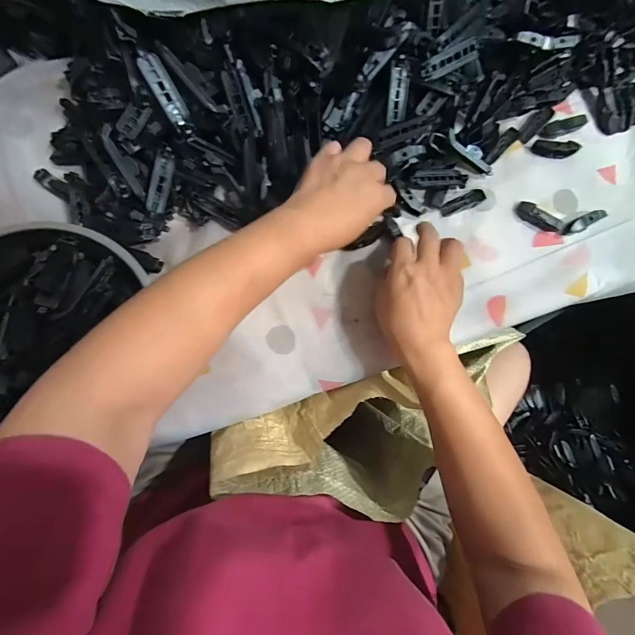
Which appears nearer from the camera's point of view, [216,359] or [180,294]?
[180,294]

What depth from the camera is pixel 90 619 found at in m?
0.17

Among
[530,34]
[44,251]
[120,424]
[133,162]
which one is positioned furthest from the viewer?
[530,34]

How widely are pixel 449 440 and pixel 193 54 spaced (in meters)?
0.41

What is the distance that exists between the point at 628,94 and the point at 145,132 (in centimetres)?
57.0

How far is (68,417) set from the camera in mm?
194

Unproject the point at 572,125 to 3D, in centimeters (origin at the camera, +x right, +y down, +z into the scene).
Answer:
(30.8, -23.1, 42.1)

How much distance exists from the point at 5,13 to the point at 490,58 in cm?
54.0

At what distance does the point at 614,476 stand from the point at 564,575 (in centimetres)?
77.1

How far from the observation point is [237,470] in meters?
0.32

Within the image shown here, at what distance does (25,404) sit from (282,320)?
0.23 meters

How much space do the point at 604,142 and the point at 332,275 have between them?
37.6 cm

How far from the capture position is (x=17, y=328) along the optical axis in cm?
29.5

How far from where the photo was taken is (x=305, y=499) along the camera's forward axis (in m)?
0.31

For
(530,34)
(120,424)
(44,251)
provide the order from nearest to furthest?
(120,424) → (44,251) → (530,34)

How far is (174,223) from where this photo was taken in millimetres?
392

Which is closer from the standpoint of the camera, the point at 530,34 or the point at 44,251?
the point at 44,251

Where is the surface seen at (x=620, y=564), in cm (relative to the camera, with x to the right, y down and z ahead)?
(29.3, 23.9, 33.8)

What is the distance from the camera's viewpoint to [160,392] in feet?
0.77

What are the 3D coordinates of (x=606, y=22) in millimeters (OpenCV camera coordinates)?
(356, -363, 430)

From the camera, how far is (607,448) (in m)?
0.78

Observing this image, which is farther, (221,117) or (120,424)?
(221,117)

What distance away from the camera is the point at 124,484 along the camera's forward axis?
0.19 m
